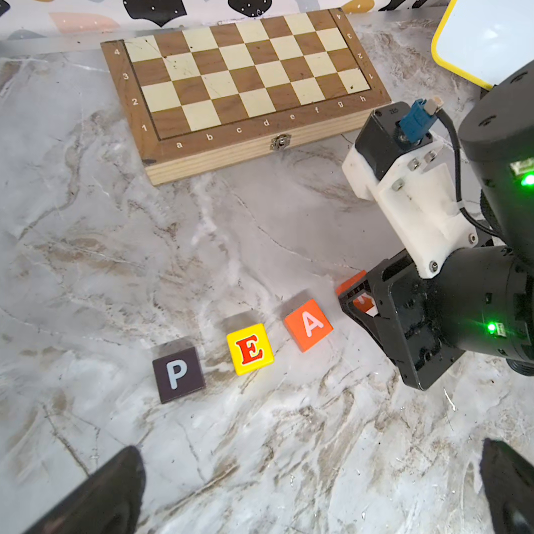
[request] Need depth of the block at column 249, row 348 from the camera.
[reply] Depth: 9.9 inches.
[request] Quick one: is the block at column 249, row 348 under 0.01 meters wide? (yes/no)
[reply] no
